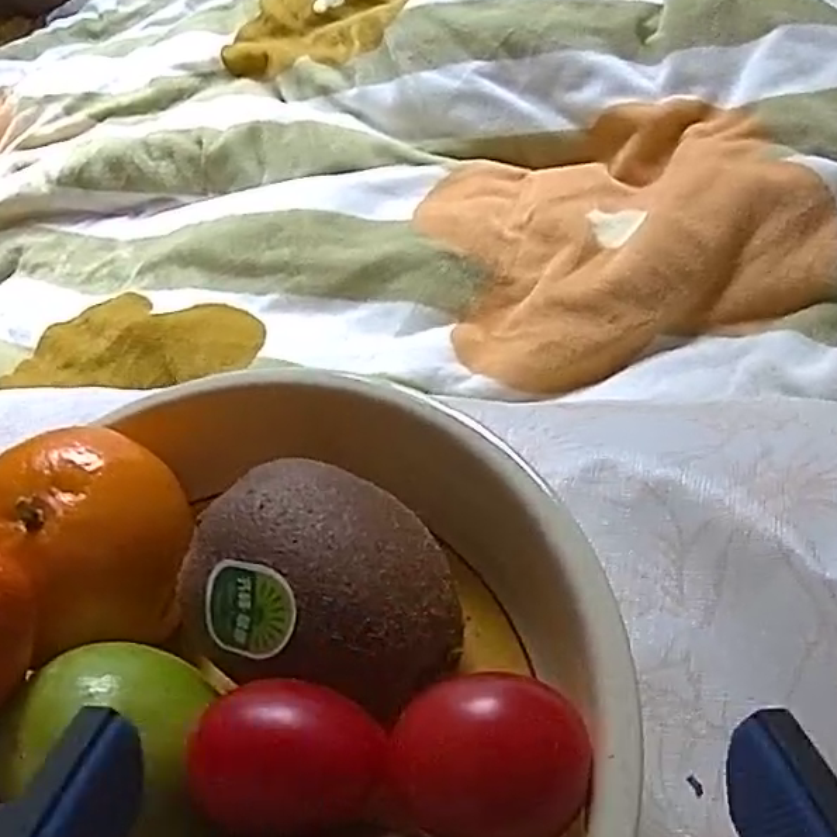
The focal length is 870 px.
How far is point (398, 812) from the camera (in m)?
0.14
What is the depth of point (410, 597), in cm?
16.3
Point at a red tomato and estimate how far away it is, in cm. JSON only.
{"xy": [494, 753], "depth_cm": 13.1}
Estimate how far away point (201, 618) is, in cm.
16.7
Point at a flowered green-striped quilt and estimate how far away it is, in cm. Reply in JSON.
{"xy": [806, 125], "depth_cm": 48.0}
